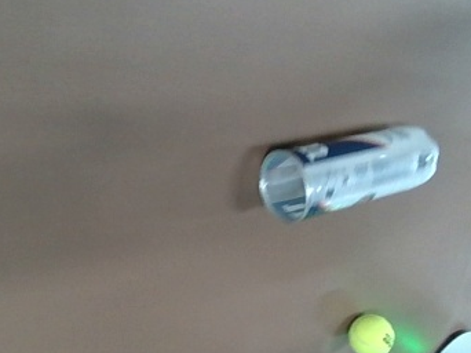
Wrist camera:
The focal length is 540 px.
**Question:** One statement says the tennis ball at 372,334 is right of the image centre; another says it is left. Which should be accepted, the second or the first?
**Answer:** the first

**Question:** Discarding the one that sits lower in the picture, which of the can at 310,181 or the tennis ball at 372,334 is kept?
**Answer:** the can

